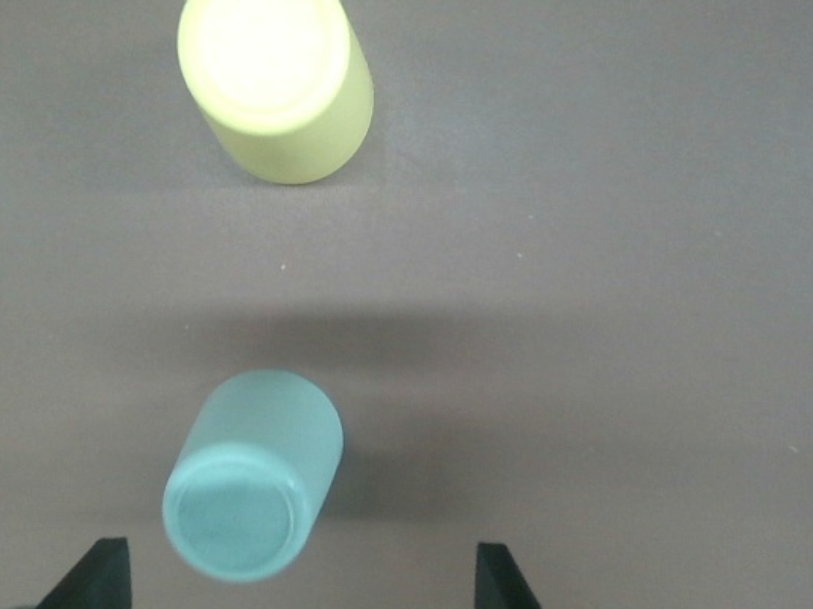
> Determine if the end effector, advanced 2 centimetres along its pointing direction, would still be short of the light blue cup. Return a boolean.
true
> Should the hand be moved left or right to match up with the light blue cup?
left
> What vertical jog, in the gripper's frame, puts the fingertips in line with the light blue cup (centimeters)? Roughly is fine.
up by 1 centimetre
